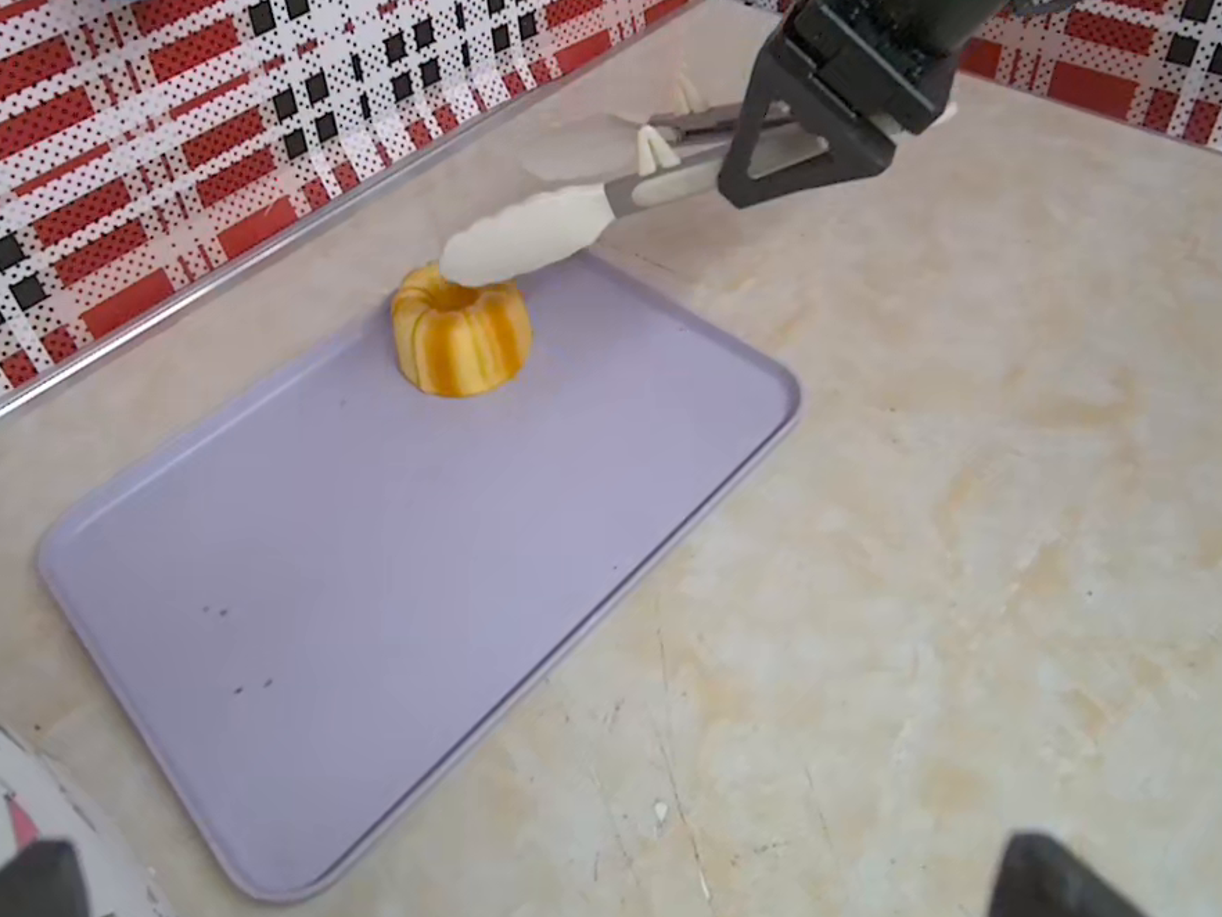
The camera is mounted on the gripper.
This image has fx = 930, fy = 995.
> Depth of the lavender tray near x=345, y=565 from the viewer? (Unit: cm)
That's 49 centimeters.
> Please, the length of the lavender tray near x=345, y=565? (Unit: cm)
38 centimeters end to end.
